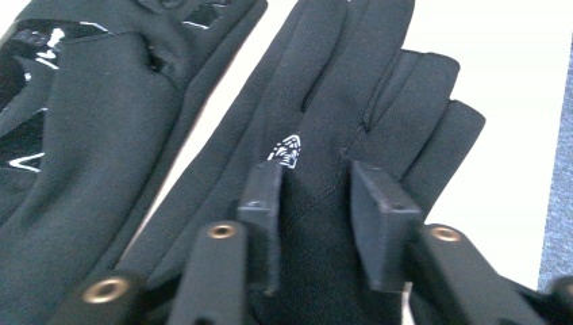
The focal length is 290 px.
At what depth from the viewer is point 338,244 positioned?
0.303 feet

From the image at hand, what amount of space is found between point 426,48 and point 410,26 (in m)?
0.014

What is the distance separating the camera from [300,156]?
3.88 inches

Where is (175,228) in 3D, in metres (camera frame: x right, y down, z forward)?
(-0.036, 0.021, 0.094)

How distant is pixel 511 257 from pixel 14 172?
17.4 cm

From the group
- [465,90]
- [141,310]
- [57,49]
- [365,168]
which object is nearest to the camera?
[141,310]

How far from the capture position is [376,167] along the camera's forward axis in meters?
0.091

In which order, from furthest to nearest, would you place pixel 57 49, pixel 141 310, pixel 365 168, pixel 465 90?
pixel 465 90
pixel 57 49
pixel 365 168
pixel 141 310

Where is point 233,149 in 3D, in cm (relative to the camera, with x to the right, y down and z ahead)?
(-1.9, -0.4, 10.4)

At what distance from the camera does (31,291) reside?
0.086 meters

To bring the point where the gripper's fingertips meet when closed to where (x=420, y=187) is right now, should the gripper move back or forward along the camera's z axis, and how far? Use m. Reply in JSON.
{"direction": "back", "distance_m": 0.019}

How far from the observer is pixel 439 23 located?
0.480 feet

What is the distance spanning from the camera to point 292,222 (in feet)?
0.306

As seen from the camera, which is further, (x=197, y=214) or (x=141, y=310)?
(x=197, y=214)

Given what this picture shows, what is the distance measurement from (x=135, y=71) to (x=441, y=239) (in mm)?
123

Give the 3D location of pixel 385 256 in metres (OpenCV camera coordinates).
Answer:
(0.023, 0.022, 0.069)

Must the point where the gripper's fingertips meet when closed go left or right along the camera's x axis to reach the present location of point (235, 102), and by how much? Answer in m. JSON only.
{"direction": "left", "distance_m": 0.028}

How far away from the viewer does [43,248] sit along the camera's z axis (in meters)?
0.088

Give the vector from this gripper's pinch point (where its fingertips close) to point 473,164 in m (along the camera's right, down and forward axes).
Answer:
(0.068, -0.006, 0.007)

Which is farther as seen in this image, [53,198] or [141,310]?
[53,198]

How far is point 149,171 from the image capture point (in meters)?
0.109

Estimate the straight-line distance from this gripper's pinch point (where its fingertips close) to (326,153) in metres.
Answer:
0.016

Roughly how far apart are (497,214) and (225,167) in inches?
4.15

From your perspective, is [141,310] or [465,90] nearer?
[141,310]

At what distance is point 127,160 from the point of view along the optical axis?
0.110 meters

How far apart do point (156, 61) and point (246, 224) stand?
0.304 feet

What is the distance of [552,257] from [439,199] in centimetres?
4.4
